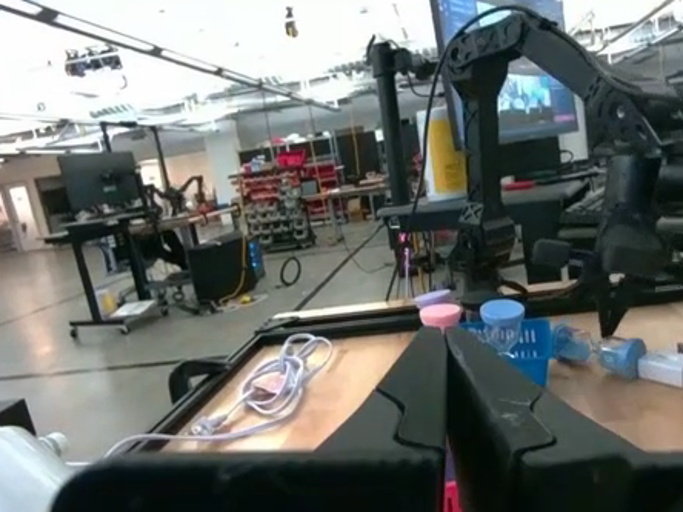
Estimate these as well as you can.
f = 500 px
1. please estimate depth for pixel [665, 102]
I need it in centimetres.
I'd say 45.7 cm.
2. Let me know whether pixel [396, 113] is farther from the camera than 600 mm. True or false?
true
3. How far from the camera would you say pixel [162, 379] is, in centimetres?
About 307.1 cm from the camera.
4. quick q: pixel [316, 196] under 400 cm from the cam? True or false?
false
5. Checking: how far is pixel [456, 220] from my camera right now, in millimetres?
The depth is 1094 mm.
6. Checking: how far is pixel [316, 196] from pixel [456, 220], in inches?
I get 169.9 in.
